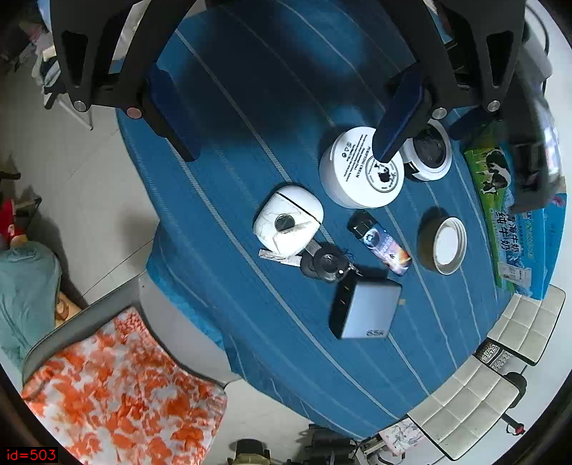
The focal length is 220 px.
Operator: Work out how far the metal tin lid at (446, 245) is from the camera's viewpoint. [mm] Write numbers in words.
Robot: One hundred ninety-five millimetres.
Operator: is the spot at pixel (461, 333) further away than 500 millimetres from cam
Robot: No.
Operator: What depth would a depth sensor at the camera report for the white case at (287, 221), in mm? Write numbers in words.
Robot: One hundred sixty-seven millimetres.
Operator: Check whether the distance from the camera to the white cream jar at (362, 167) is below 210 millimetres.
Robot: Yes.
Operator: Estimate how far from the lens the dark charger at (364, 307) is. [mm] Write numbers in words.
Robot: One hundred seventy-three millimetres.
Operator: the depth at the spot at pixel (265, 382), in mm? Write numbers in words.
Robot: Three hundred eighty-one millimetres.
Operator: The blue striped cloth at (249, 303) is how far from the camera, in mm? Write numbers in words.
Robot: One hundred eighty-six millimetres.
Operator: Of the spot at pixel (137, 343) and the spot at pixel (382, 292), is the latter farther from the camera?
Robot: No.
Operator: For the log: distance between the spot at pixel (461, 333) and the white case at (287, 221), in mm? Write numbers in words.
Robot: Three hundred thirty-one millimetres.
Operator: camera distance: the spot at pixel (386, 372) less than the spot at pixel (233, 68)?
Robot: No.
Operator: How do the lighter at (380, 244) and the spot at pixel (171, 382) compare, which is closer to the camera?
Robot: The lighter at (380, 244).
